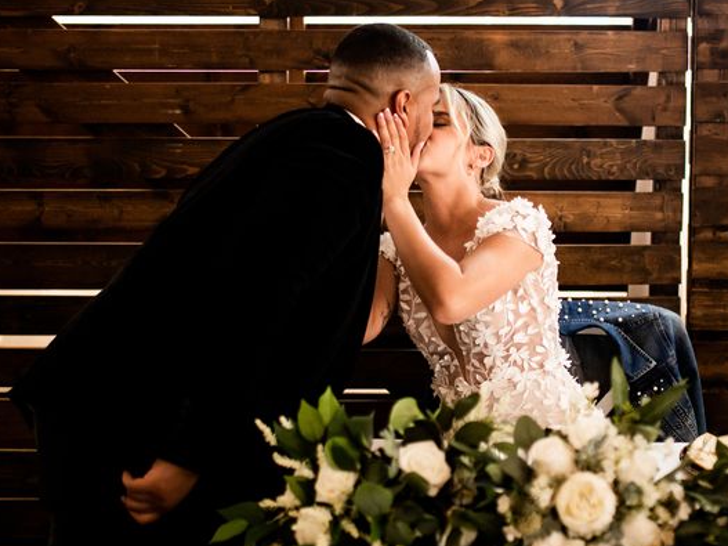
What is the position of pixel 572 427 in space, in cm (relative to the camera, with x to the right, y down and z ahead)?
(31, 23, 148)

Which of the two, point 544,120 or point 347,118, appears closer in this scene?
point 347,118

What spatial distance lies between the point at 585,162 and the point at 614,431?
182 centimetres

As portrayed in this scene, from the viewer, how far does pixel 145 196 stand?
3239mm

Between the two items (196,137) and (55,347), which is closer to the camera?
(55,347)

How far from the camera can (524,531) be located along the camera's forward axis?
1.44m

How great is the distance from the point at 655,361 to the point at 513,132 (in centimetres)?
89

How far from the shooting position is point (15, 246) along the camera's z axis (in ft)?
10.8

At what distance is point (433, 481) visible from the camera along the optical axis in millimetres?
1472

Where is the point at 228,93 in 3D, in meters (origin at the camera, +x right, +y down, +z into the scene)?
(-0.43, -0.57, 3.18)

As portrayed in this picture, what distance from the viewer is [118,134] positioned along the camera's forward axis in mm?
3444

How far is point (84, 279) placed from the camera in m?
3.28

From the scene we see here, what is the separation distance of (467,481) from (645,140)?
6.48 ft

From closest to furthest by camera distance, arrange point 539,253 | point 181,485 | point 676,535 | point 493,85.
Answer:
point 676,535
point 181,485
point 539,253
point 493,85

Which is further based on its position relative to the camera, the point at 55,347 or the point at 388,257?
the point at 388,257

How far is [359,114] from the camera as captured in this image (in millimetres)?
2086

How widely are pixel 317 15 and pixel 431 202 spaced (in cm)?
79

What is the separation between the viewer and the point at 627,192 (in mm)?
3193

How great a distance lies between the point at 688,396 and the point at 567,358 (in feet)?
1.31

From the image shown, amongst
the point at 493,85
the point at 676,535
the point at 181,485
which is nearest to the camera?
the point at 676,535

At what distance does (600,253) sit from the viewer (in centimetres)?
320

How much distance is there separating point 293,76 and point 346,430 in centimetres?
189

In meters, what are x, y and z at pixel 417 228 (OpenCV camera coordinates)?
(0.13, -0.10, 2.34)
